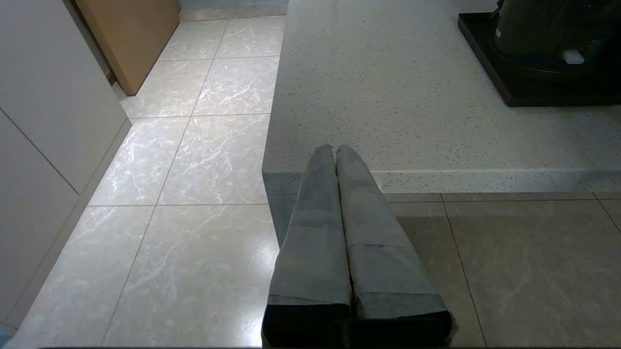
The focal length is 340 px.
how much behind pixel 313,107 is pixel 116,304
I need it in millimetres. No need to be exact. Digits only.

721

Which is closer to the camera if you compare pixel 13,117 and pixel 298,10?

pixel 298,10

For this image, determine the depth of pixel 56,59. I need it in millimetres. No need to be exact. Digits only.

1329

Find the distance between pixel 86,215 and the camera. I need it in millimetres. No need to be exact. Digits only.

1457

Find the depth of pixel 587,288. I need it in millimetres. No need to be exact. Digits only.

1178

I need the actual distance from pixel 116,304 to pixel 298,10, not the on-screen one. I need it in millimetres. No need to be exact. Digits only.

1150

